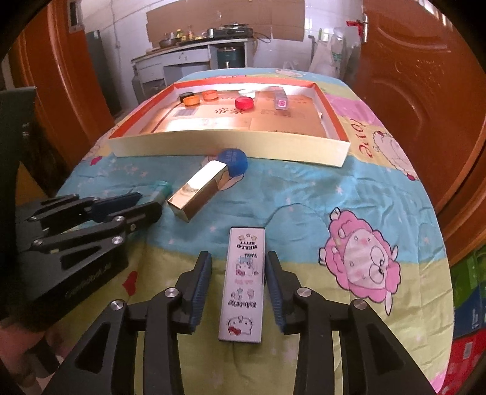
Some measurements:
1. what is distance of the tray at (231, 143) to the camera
18.3 cm
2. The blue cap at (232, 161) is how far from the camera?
17.2 cm
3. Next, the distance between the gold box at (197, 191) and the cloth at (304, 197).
9.0 cm
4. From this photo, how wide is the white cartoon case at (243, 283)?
2.4 cm
